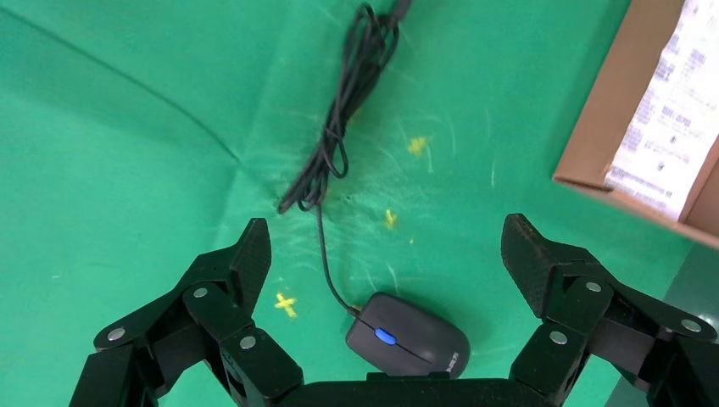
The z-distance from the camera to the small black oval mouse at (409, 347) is 10.8 inches.
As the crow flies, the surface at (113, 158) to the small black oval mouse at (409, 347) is 9.0 inches.
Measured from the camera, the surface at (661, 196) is 13.2 inches away.
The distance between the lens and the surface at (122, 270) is 8.9 inches.
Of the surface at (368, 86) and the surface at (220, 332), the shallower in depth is the surface at (220, 332).
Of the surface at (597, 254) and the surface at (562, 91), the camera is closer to the surface at (562, 91).
